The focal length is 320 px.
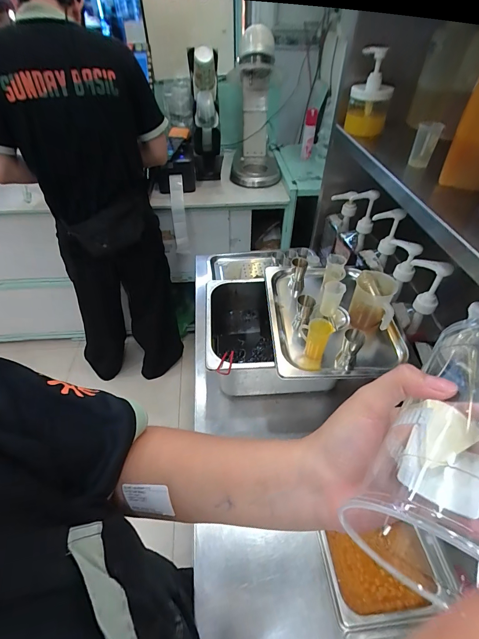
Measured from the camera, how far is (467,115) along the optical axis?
0.48 m

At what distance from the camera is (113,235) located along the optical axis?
1083 millimetres

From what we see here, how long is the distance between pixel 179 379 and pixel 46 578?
1587mm

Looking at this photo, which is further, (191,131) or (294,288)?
(191,131)

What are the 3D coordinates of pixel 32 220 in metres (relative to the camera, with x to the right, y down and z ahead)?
(-0.885, -0.424, 1.358)

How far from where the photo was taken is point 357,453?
19.3cm

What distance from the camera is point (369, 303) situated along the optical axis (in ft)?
2.04

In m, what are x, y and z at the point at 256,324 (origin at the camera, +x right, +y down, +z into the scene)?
(0.047, 0.015, 0.874)

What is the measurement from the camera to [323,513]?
0.667ft

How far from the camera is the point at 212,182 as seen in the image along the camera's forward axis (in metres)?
1.44

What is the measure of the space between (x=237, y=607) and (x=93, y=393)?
0.42 meters

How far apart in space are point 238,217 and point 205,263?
440 mm

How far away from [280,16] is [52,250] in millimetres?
1517

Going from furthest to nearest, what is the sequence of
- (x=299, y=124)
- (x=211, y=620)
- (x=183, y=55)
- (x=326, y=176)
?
(x=299, y=124), (x=183, y=55), (x=326, y=176), (x=211, y=620)

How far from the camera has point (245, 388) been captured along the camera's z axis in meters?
0.68

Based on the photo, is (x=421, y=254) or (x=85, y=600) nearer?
(x=85, y=600)

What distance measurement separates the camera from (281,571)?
1.630 ft

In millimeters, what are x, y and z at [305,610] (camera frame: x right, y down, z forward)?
(96, 421, 460)

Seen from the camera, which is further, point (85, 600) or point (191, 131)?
point (191, 131)

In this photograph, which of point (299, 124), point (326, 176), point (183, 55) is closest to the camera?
point (326, 176)

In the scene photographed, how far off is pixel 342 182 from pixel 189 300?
1157mm

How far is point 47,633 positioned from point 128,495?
0.13 m

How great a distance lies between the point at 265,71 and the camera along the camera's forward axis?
1141 millimetres
